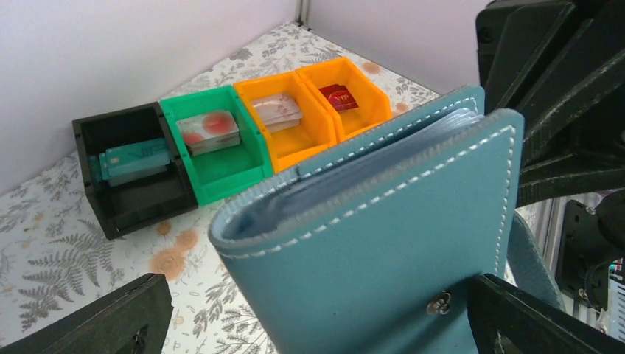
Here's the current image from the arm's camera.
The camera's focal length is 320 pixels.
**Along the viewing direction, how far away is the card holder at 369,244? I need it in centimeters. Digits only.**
6.7

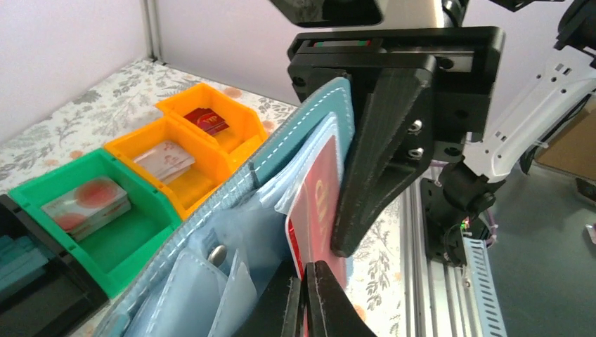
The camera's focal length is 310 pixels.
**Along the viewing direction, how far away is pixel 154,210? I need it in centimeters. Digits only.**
44.0

